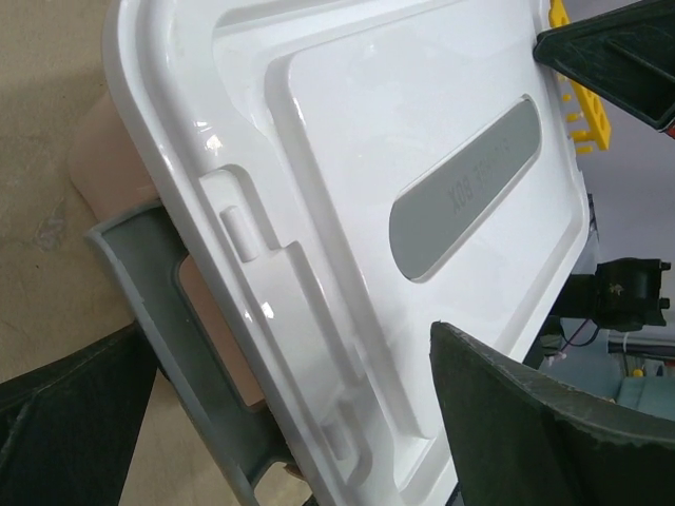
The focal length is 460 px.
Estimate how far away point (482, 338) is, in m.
0.21
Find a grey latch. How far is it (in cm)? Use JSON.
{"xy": [148, 306], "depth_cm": 12.2}
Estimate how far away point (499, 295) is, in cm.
22.0
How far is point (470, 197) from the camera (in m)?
0.20
